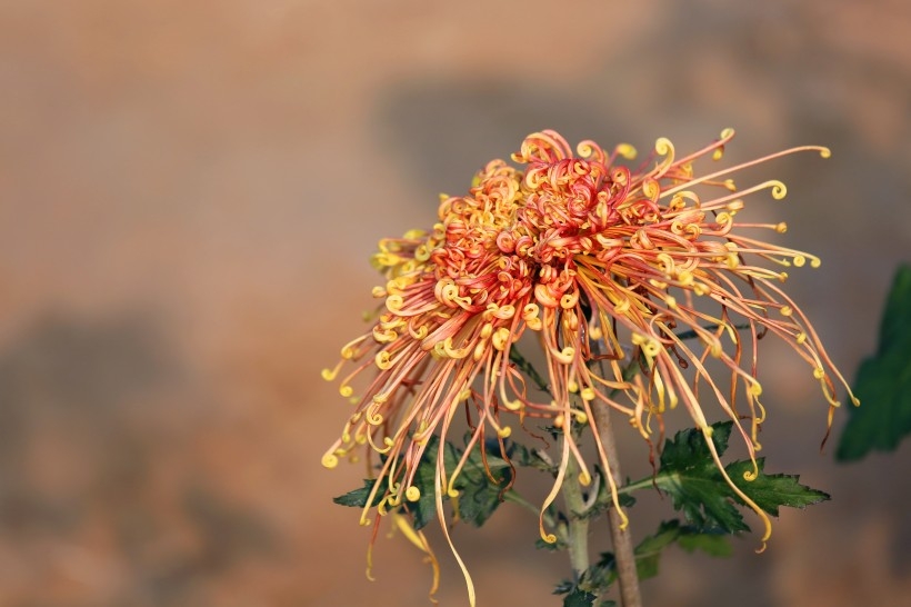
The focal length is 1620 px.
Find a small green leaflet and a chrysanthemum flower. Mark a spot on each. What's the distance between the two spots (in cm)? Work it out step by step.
Small green leaflet: at (711, 486), depth: about 49.7 cm
Chrysanthemum flower: at (576, 307), depth: about 48.6 cm
Offset across the image: about 6.9 cm
Depth offset = 49.7 - 48.6 = 1.1 cm
Straight-line distance = sqrt(offset across the image^2 + depth offset^2) = sqrt(6.9^2 + 1.1^2) = 7.0 cm
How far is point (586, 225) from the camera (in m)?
0.488
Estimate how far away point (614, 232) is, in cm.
49.4
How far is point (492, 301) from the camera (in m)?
0.487
